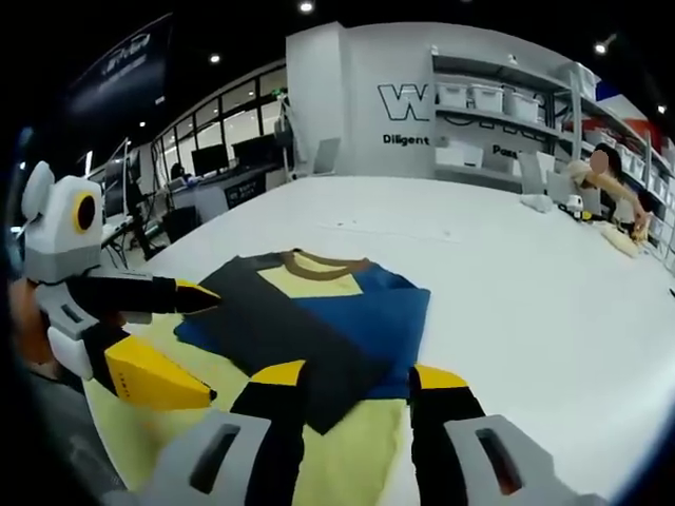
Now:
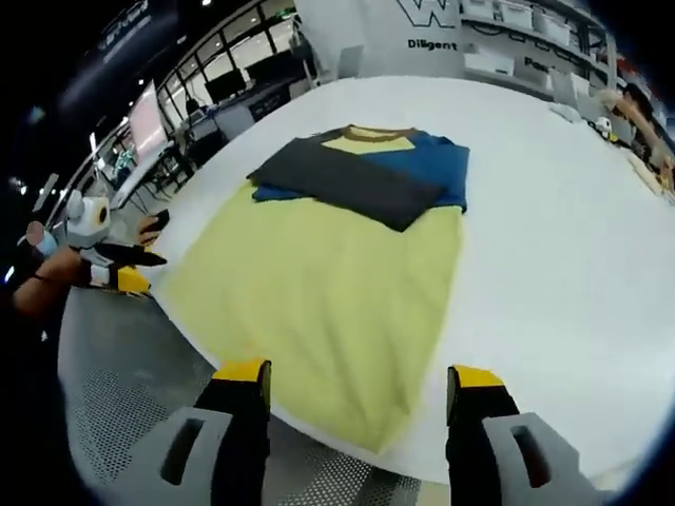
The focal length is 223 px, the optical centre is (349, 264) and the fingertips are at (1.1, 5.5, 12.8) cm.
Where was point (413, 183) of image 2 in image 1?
[350, 355]
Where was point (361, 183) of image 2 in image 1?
[284, 350]
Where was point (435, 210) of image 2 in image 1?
[370, 403]
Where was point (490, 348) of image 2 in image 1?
out of view
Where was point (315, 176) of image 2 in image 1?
[237, 327]
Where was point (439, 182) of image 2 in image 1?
[383, 354]
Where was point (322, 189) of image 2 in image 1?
[240, 349]
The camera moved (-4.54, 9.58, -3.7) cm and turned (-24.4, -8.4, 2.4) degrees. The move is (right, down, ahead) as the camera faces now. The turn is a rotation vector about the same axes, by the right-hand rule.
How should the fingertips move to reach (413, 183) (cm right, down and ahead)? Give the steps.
Match in image 1: (350, 355)
Lens distortion: too large to triangulate
Depth by eye ≈ 24.7 cm
Right of the camera ≈ 7.7 cm
Down from the camera ≈ -9.6 cm
Offset = (right, down, depth) − fingertips = (7.7, -9.6, 24.7) − (1.1, 5.5, 12.8) = (6.6, -15.1, 11.9) cm
Would closing now pinch that exact spot? no
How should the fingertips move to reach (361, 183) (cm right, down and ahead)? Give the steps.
Match in image 1: (284, 350)
Lens distortion: too large to triangulate
Depth by eye ≈ 26.6 cm
Right of the camera ≈ 1.5 cm
Down from the camera ≈ -10.0 cm
Offset = (right, down, depth) − fingertips = (1.5, -10.0, 26.6) − (1.1, 5.5, 12.8) = (0.4, -15.5, 13.8) cm
Would closing now pinch that exact spot? no
